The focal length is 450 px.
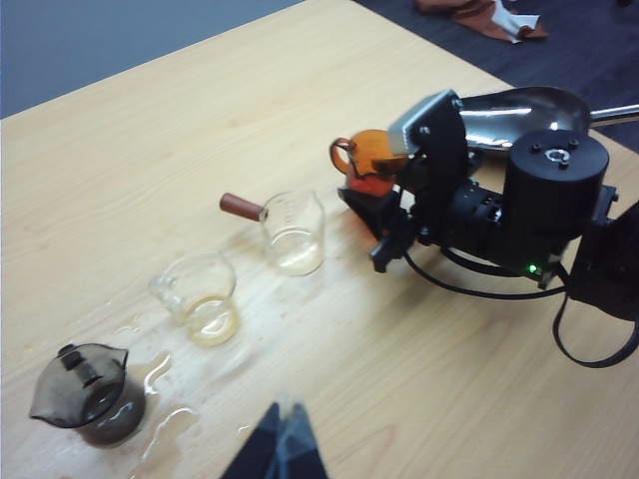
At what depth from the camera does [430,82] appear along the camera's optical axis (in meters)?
0.650

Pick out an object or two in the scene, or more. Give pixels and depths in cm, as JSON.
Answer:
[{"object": "metal pan", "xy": [519, 111], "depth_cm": 55.4}]

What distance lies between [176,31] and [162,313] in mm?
532

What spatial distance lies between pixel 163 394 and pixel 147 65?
492mm

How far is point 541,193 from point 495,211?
6.4cm

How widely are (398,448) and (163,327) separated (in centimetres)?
22.3

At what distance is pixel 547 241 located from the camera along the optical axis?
0.317 meters

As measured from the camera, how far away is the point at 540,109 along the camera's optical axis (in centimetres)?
54.7

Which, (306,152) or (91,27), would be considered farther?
(91,27)

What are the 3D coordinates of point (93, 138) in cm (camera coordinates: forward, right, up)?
(55.7, -28.7, 12.5)

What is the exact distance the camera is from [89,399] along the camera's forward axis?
1.180 feet

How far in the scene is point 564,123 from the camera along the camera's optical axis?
52.6 centimetres

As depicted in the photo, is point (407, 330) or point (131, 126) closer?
point (407, 330)

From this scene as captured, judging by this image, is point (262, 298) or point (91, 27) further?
point (91, 27)

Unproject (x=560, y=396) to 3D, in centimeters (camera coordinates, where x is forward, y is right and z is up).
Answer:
(37.2, 19.0, -12.8)

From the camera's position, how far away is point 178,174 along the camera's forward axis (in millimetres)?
523

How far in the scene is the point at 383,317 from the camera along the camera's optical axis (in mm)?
413

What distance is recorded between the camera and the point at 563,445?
13.74 inches
